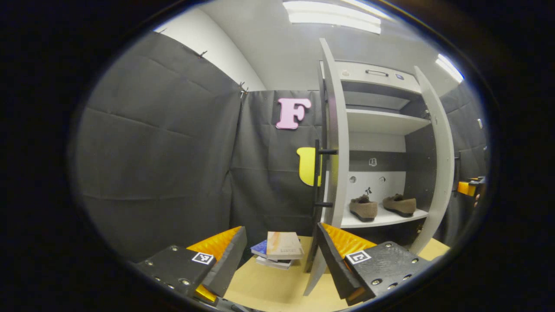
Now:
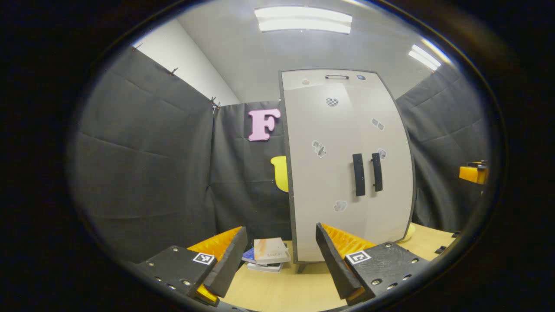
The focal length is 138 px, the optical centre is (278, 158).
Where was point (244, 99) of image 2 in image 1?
[272, 86]
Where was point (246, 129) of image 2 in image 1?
[274, 116]
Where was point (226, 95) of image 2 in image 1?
[253, 82]
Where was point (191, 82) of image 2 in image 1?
[219, 67]
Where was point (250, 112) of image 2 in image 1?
[280, 100]
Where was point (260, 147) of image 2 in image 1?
[287, 135]
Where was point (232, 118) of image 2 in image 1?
[260, 104]
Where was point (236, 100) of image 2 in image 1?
[264, 87]
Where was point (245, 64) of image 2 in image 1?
[275, 53]
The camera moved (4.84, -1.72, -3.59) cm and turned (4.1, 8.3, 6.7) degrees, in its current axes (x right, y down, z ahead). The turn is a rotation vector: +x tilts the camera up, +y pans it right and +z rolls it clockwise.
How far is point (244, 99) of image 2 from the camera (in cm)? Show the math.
Same point in image 1: (272, 86)
Lens distortion: too large to triangulate
Depth ≈ 334.6 cm
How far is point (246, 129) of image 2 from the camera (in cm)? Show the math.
Same point in image 1: (274, 116)
Lens distortion: too large to triangulate
Depth ≈ 125.8 cm
